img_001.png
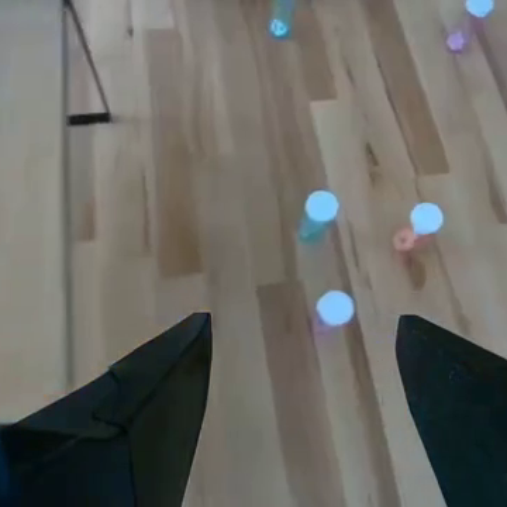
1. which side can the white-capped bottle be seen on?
Right
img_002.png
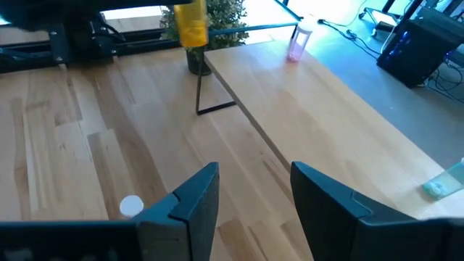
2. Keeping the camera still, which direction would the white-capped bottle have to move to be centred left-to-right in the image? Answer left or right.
Right
